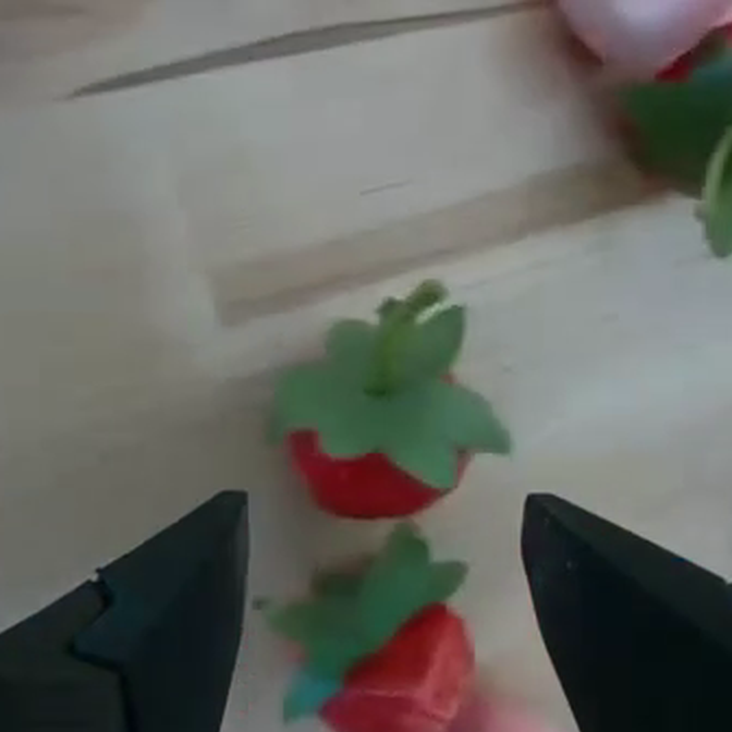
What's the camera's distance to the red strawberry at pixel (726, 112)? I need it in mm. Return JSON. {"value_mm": 130}
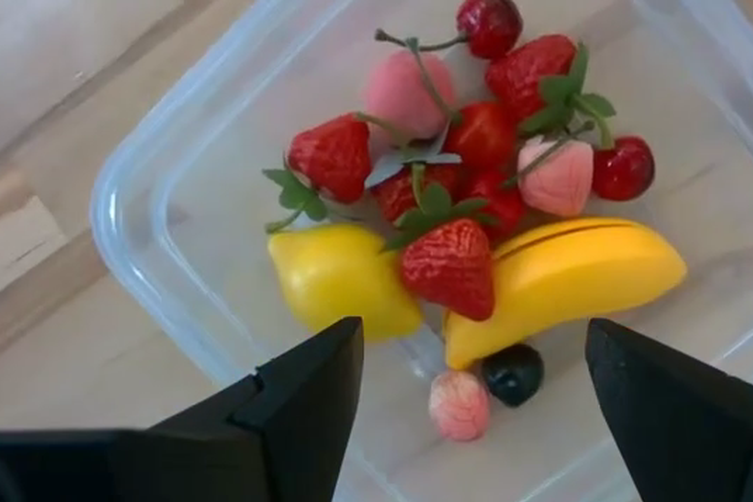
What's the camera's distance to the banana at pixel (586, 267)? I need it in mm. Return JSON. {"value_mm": 160}
